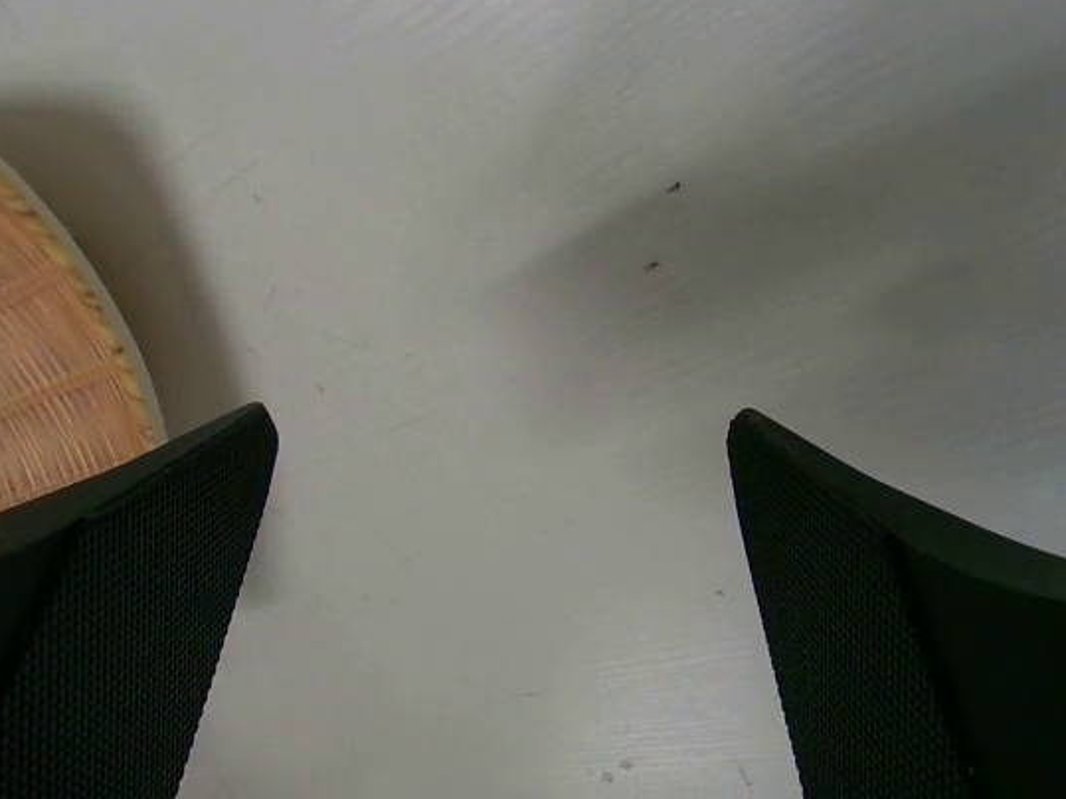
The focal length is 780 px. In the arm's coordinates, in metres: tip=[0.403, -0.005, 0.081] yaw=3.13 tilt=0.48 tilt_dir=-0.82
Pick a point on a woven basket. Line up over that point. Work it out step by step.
Woven basket: pixel (24, 382)
Where the gripper would land: (598, 271)
Error right in the image ≈ -0.229 m
Error up in the image ≈ -0.084 m
Image right, in the arm's axes = (cos(yaw), sin(yaw)) = (cos(3.13), sin(3.13)) = (-1.000, 0.012)
Image up, in the arm's axes = (-sin(yaw), cos(yaw)) = (-0.012, -1.000)
Move = error right × image right + error up × image up = -0.229 × (-1.000, 0.012) + (-0.084) × (-0.012, -1.000) = (0.230, 0.081) m
Target = tip + move = (0.403, -0.005) + (0.230, 0.081) = (0.633, 0.076) m
Distance to move = √(0.230² + 0.081²) = 0.244 m
Lined up before the move (within 0.02 m)? 0.244 ≥ 0.02, so no
